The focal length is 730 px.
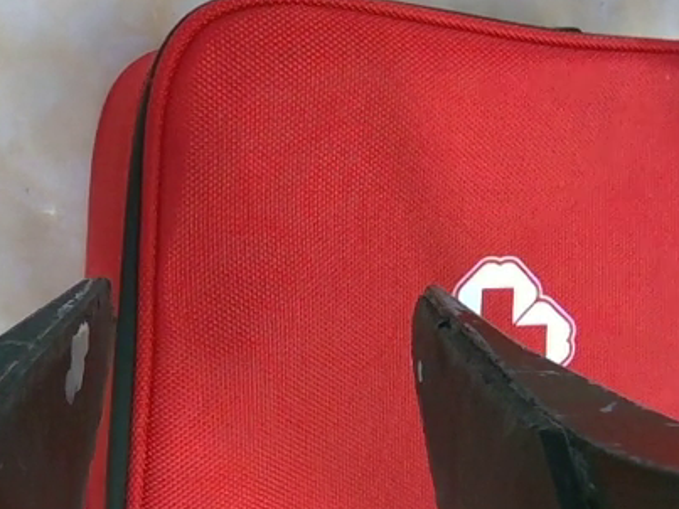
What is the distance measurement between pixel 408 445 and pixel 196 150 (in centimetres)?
12.1

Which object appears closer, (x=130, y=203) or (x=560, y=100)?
(x=130, y=203)

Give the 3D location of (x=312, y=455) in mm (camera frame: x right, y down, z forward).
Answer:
(-9, 63, 233)

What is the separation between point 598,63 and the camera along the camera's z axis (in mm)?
264

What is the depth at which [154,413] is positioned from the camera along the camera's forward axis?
20.8cm

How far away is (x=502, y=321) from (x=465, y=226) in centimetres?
3.8

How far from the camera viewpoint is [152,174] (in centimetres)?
20.0

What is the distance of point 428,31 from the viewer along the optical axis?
0.232 meters

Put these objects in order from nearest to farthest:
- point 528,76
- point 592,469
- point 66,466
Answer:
1. point 592,469
2. point 66,466
3. point 528,76

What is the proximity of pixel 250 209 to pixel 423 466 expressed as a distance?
107 mm

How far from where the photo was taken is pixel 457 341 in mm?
119

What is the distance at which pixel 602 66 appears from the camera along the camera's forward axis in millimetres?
265

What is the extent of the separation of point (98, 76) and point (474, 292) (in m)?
0.165

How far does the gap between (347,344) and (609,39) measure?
142 mm

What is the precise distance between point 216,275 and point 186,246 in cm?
1.3

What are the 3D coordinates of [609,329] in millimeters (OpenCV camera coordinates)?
(99, 27, 285)

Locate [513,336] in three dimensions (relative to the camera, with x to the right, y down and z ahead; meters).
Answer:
(0.060, 0.028, 0.266)

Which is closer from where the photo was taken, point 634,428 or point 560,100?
point 634,428

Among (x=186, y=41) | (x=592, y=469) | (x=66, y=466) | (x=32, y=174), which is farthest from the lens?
(x=32, y=174)

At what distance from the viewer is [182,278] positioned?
8.14 inches

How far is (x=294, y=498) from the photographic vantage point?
0.762ft

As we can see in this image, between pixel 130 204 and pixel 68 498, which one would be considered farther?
pixel 130 204

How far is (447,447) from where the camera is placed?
124 mm
